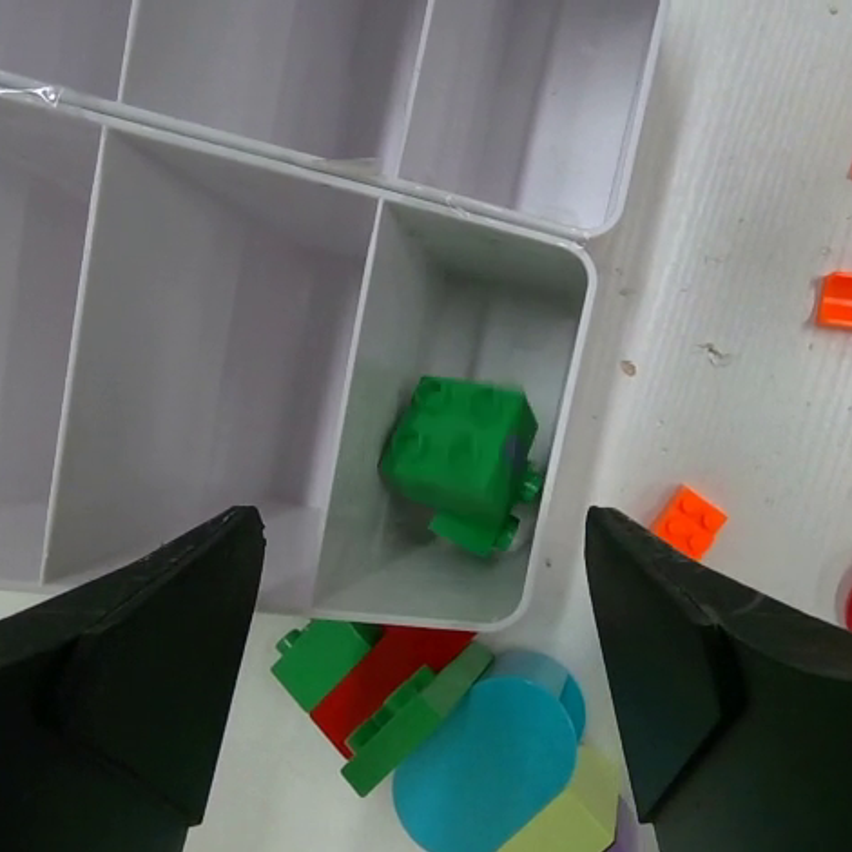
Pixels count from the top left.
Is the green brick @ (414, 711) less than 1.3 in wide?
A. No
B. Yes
B. Yes
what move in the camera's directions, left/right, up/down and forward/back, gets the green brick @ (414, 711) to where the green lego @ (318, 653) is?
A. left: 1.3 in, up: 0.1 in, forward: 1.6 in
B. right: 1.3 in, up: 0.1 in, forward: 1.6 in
A. left: 1.3 in, up: 0.1 in, forward: 1.6 in
